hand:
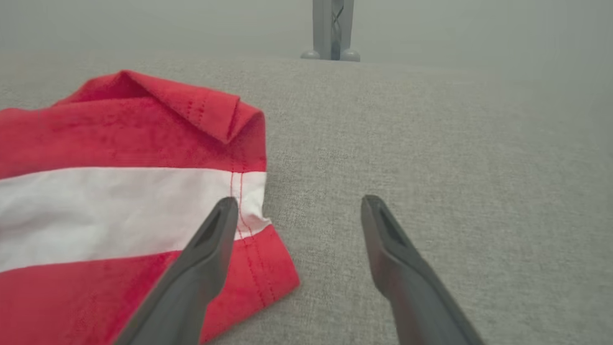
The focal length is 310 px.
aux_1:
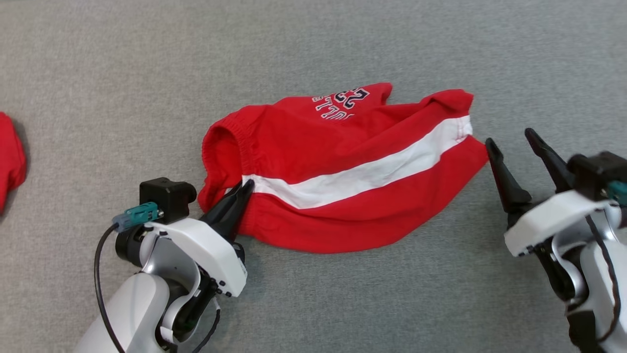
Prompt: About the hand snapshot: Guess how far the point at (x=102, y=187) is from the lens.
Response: Maybe 4.8in.

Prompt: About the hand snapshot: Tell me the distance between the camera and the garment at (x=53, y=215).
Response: That's 4.4in.

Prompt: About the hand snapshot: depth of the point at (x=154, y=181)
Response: About 5.2in from the camera.

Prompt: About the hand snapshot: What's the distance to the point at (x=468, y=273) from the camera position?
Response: 5.7in.

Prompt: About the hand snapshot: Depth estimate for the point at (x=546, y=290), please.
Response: It's about 5.5in away.

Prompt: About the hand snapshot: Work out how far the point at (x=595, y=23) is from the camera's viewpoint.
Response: Approximately 19.3in.

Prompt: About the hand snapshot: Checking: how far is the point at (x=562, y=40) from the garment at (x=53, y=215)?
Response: Roughly 27.9in.

